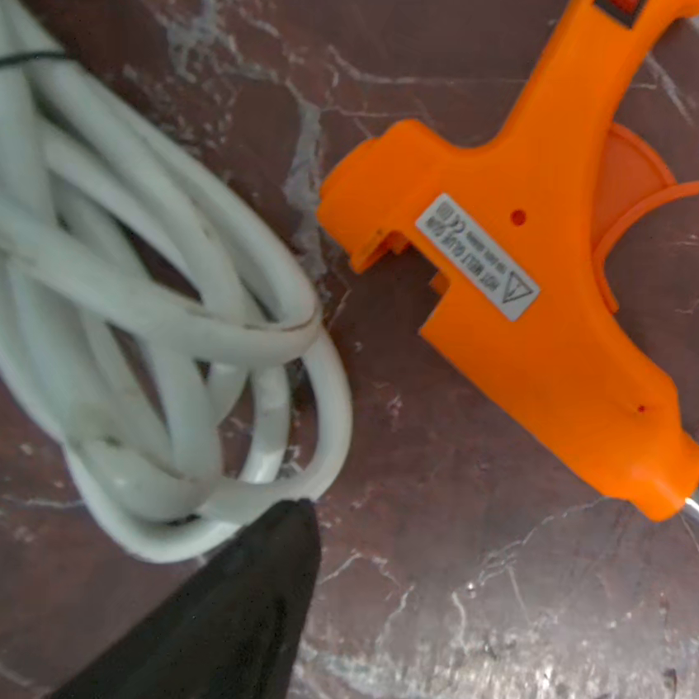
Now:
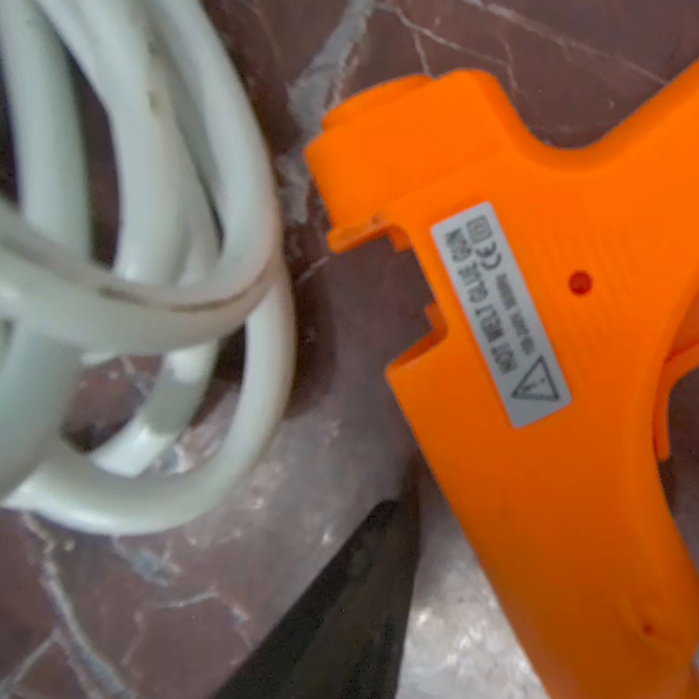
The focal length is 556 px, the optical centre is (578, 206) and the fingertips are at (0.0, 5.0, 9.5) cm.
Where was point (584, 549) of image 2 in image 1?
[582, 376]
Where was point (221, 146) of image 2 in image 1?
[253, 246]
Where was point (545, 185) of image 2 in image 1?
[474, 168]
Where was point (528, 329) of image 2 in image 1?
[497, 258]
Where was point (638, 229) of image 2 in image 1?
[540, 171]
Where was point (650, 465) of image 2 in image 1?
[606, 313]
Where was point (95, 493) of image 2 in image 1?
[258, 489]
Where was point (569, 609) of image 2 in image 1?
[586, 421]
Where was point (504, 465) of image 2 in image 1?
[514, 348]
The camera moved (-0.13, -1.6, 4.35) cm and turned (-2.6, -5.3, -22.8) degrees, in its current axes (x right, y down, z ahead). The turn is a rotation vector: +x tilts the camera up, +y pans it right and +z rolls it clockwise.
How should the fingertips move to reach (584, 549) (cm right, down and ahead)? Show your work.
Same point in image 1: (582, 376)
Lens distortion: small
Without the rotation = (582, 376) rotated by (2.6, 5.3, 22.8) degrees = (571, 348)
Parallax in y = 348 - 549 = -201 px
Pixels from centre = 348 - 206 = 142 px
Depth = (focal length * move down - pixels from centre * move ahead) / parallax = (556 * (-1.6) - 142 * 4.35) / (-201) = (-889.6 - 617.7) / (-201) = -1507.3 / (-201) = 7.5 cm
Right of the camera: about 0.1 cm
Down from the camera: about 4.3 cm
From the fingertips = (right, down, depth) - fingertips = (0.1, 4.3, 7.5) - (0.0, 5.0, 9.5) = (0.1, -0.7, -2.0) cm
Between the fingers? maybe
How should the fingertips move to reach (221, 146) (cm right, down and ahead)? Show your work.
Same point in image 1: (253, 246)
Lens distortion: small
Without the rotation = (253, 246) rotated by (2.6, 5.3, 22.8) degrees = (331, 107)
Parallax in x = 331 - 221 = 110 px
Pixels from centre = 331 - 578 = -247 px
Depth = (focal length * move right - pixels from centre * move ahead) / parallax = (556 * (-0.13) - (-247) * 4.35) / 110 = (-72.28 - (-1074.45)) / 110 = 1002.17 / 110 = 9.1 cm
Right of the camera = (x - centre x) * depth / focal length = (221 - 578) * 9.1 / 556 = -5.8 cm
Down from the camera = (y - centre y) * depth / focal length = (146 - 206) * 9.1 / 556 = -1.0 cm
From the fingertips = (right, down, depth) - fingertips = (-5.8, -1.0, 9.1) - (0.0, 5.0, 9.5) = (-5.8, -6.0, -0.4) cm
Between the fingers? no
